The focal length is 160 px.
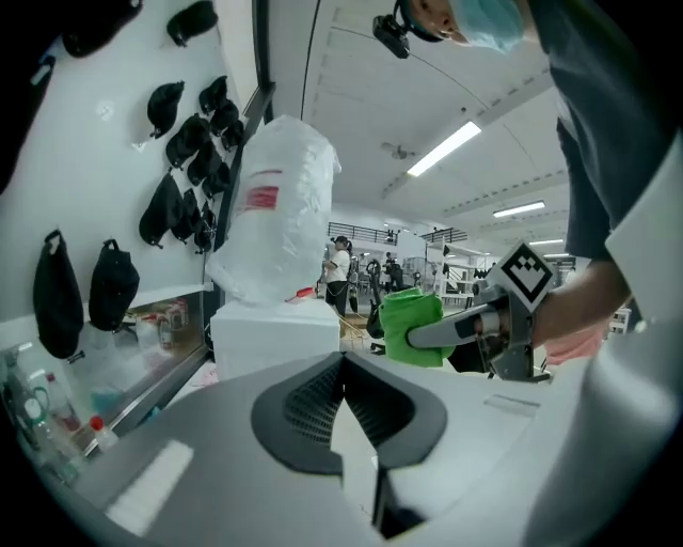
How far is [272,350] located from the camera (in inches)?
11.17

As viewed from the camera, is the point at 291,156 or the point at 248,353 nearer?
the point at 248,353

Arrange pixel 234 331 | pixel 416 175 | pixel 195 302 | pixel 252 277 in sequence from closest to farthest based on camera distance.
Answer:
pixel 234 331, pixel 252 277, pixel 195 302, pixel 416 175

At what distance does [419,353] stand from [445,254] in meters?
4.024

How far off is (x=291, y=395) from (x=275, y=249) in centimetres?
29.4

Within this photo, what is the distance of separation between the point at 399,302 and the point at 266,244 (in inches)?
10.60

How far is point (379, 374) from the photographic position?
0.243 ft

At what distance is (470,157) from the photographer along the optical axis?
1817 millimetres

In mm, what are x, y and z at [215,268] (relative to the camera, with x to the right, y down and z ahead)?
(-260, -8, 279)

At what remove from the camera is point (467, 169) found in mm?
2108

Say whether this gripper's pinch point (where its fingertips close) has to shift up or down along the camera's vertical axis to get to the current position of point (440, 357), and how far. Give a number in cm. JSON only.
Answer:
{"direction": "down", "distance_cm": 5.3}

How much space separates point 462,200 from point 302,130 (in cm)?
438.0

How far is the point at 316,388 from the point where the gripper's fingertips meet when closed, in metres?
0.043

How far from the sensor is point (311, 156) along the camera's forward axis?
1.119 feet

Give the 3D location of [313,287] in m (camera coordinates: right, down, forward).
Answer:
(-0.075, 0.041, 0.416)

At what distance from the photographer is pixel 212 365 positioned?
0.655 metres

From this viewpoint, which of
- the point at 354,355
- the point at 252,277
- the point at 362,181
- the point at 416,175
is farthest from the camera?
the point at 362,181

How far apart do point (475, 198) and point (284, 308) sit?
4.539 m

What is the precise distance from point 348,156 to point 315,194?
2722 millimetres

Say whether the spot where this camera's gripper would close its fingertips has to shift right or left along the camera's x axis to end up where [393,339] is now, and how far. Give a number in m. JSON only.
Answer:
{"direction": "right", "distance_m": 0.059}

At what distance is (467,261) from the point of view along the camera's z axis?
3.919 meters

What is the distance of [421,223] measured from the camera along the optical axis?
4.842 meters

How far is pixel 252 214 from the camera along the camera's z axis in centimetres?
30.2

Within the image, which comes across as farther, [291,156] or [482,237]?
[482,237]

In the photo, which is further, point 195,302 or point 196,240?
point 195,302

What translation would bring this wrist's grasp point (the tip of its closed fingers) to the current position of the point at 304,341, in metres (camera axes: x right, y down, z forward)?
(-0.082, 0.084, 0.191)

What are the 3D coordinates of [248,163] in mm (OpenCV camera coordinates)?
(-247, -286, 340)
